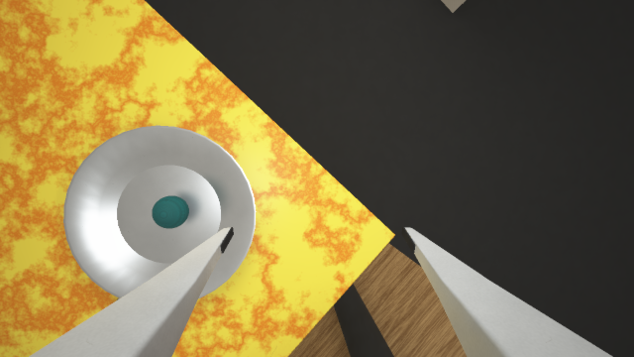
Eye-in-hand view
**How much distance separates the camera from the ball at (170, 211)? Use a full sentence.**
The camera sees the ball at (170, 211) at a depth of 1.1 feet.

**Tell me which of the plate at (129, 195) and the spot at pixel (453, 101) sits nearer to the lens. Use a full sentence.**
Of the plate at (129, 195) and the spot at pixel (453, 101), the lower depth value goes to the plate at (129, 195).

**Please compute the straight-line distance between the plate at (129, 195) and the ball at (170, 211). Use a full sentence.**
The plate at (129, 195) and the ball at (170, 211) are 0.3 feet apart.

**Need depth of the spot at pixel (548, 49) from the camera. Use a full sentence.**
The image puts the spot at pixel (548, 49) at a depth of 4.3 feet.

**Is the spot at pixel (327, 83) less than 9 feet from the camera? Yes or no?**
yes

**what is distance of the spot at pixel (513, 266) to the camera
Use a full sentence.**
The spot at pixel (513, 266) appears at a camera distance of 4.4 feet.

